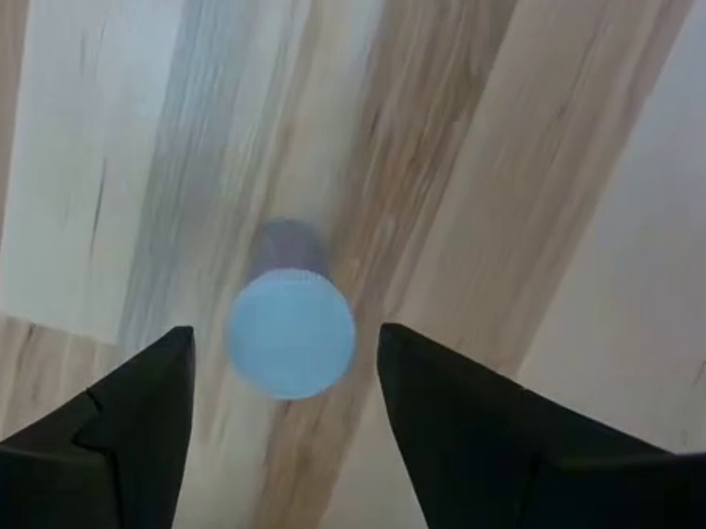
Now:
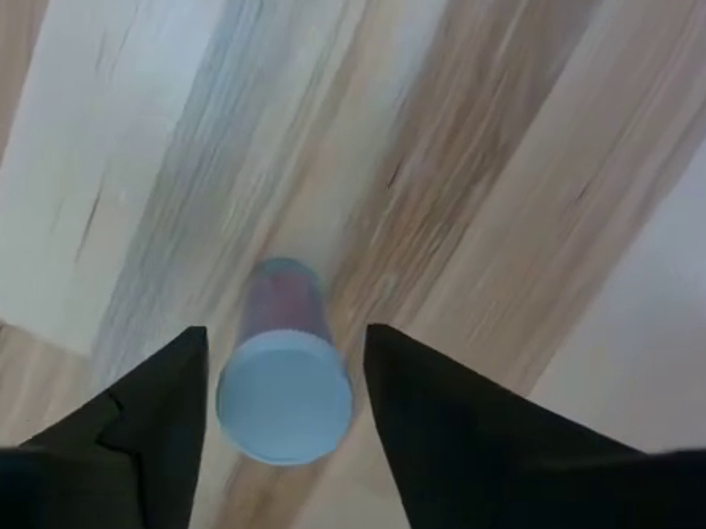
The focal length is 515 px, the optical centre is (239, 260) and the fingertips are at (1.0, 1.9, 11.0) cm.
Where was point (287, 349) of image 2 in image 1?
[291, 284]
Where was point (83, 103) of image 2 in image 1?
[73, 103]
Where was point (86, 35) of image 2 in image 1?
[67, 39]
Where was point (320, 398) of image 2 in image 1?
[324, 329]
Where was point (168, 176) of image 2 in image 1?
[162, 157]
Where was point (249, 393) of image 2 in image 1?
[256, 333]
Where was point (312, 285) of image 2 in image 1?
[314, 241]
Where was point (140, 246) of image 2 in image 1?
[146, 230]
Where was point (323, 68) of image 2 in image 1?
[289, 33]
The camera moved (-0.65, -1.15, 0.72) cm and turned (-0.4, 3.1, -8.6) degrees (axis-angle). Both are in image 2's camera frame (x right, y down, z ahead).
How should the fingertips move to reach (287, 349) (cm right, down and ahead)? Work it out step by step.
In image 1: (291, 284)
Lens distortion: small
With the camera's turn undone = (291, 284) rotated by (0.4, -3.1, 8.6) degrees = (259, 286)
Parallax in y = 286 − 349 = -63 px
Pixels from centre = 286 − 260 = 26 px
Depth = (focal length × move down − pixels from centre × move ahead) / parallax = (515 × (-1.15) − 26 × 0.72) / (-63) = (-592.25 − 18.72) / (-63) = -610.97 / (-63) = 9.7 cm
Right of the camera = (x − centre x) × depth / focal length = (287 − 239) × 9.7 / 515 = 0.9 cm
Down from the camera = (y − centre y) × depth / focal length = (349 − 260) × 9.7 / 515 = 1.7 cm
From the fingertips = (right, down, depth) − fingertips = (0.9, 1.7, 9.7) − (1.0, 1.9, 11.0) = (-0.1, -0.2, -1.3) cm
Would the fingertips close on that exact spot? yes
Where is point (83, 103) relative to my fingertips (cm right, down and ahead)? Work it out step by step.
In image 1: (73, 103)
Lens distortion: small
With the camera's turn undone = (73, 103) rotated by (0.4, -3.1, 8.6) degrees = (68, 71)
Parallax in y = 71 − 103 = -32 px
Pixels from centre = 71 − 260 = -189 px
Depth = (focal length × move down − pixels from centre × move ahead) / parallax = (515 × (-1.15) − (-189) × 0.72) / (-32) = (-592.25 − (-136.08)) / (-32) = -456.17 / (-32) = 14.3 cm
Right of the camera = (x − centre x) × depth / focal length = (83 − 239) × 14.3 / 515 = -4.3 cm
Down from the camera = (y − centre y) × depth / focal length = (103 − 260) × 14.3 / 515 = -4.4 cm
From the fingertips = (right, down, depth) − fingertips = (-4.3, -4.4, 14.3) − (1.0, 1.9, 11.0) = (-5.3, -6.3, 3.3) cm
Would the fingertips close on that exact spot? no
